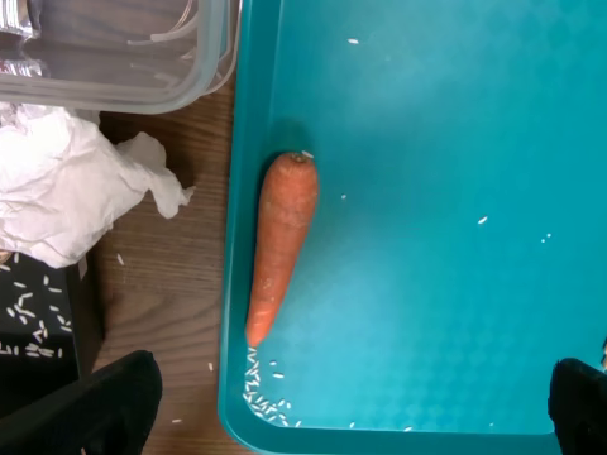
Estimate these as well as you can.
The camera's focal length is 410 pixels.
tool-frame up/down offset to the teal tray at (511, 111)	Up 30 mm
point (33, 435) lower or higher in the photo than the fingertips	Lower
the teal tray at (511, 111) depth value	230 mm
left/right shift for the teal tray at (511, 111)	Right 88 mm
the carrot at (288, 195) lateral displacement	Left 33 mm
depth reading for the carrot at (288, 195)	208 mm
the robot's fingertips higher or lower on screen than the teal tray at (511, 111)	Lower
